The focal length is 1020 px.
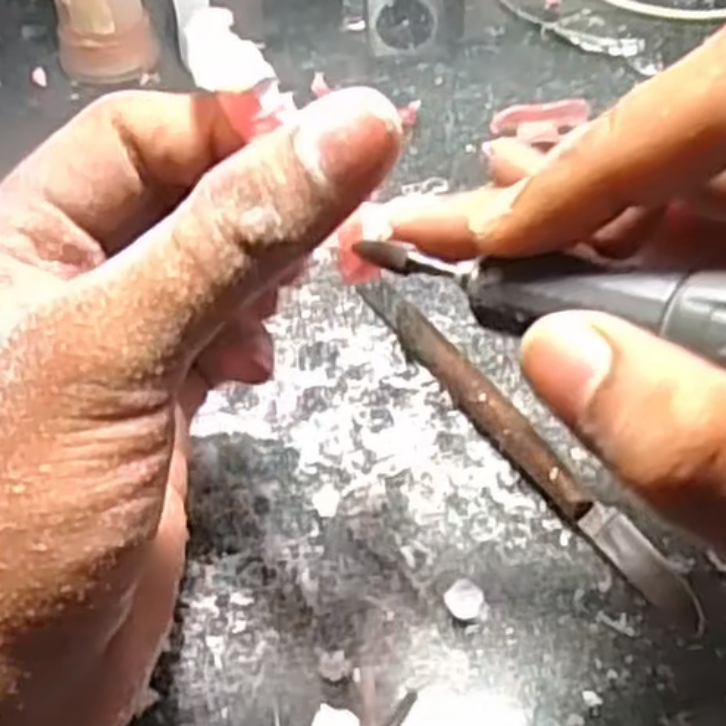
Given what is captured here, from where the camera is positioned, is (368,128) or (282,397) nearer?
(368,128)

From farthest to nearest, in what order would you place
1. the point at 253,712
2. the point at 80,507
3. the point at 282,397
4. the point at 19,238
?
the point at 282,397 > the point at 253,712 > the point at 19,238 > the point at 80,507

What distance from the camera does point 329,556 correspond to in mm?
273

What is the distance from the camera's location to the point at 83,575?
0.165 metres

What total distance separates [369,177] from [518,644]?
135 millimetres

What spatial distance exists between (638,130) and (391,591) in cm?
15.3

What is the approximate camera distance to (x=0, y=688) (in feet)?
0.535

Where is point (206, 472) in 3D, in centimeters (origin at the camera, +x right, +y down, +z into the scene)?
(-4.5, 3.1, 29.3)

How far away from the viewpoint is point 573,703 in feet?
0.802

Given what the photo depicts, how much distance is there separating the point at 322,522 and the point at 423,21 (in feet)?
0.918

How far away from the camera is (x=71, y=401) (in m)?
0.164

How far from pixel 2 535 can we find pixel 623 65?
1.173 ft

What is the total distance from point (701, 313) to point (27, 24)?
424mm

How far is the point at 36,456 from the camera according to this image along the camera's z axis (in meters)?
0.162

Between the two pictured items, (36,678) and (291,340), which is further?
(291,340)

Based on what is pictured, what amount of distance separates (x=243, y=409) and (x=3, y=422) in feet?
0.492

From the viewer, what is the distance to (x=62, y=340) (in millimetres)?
165

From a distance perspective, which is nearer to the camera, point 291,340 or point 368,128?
point 368,128

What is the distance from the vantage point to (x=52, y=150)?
0.677 feet

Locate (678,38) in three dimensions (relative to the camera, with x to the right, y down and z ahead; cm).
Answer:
(13.7, -14.1, 44.4)

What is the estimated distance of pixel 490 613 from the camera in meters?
0.260

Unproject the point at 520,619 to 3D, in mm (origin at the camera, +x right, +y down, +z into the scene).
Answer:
(40, 65, 259)

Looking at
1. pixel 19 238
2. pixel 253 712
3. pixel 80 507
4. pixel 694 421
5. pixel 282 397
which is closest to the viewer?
pixel 694 421
